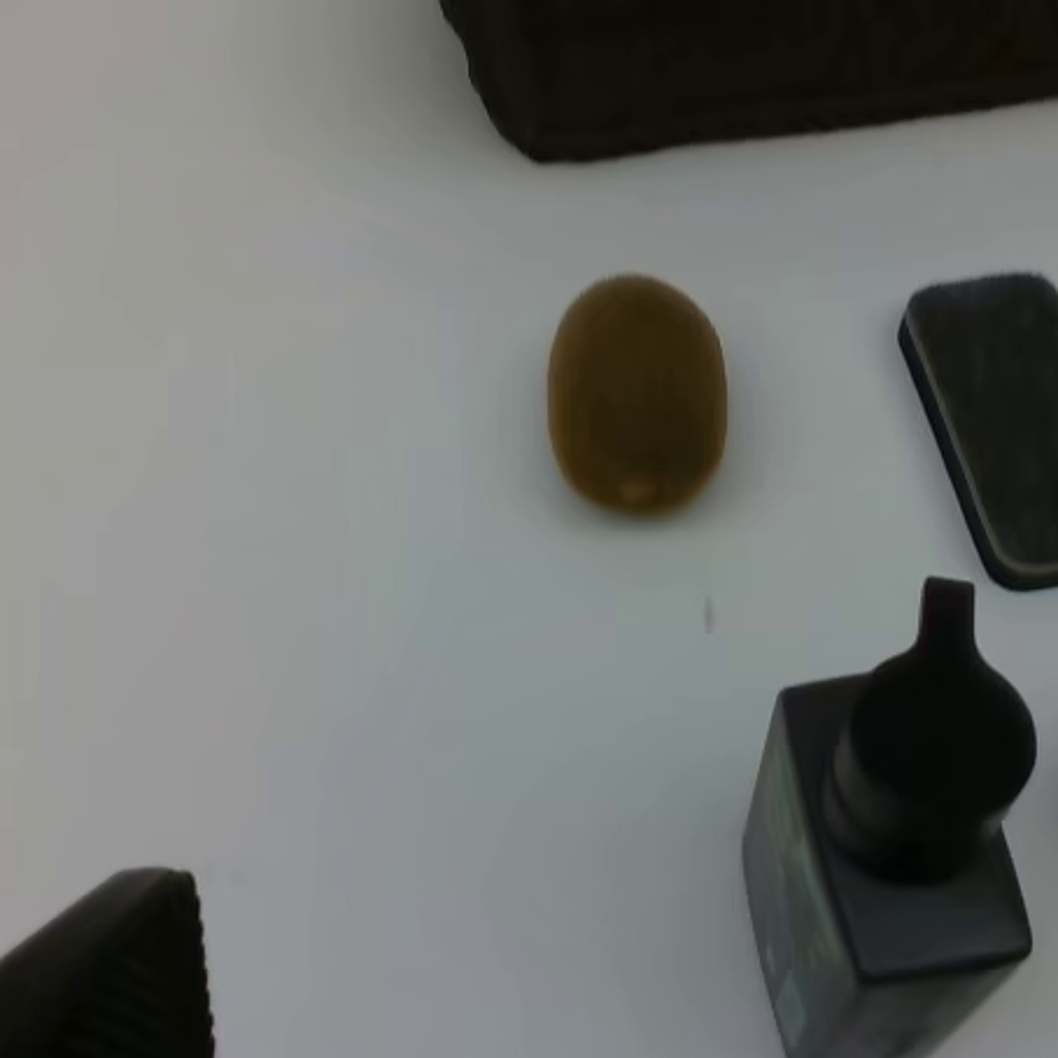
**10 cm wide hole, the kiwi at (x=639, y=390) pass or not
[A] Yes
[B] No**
A

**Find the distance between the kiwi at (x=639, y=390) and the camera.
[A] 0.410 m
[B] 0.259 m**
A

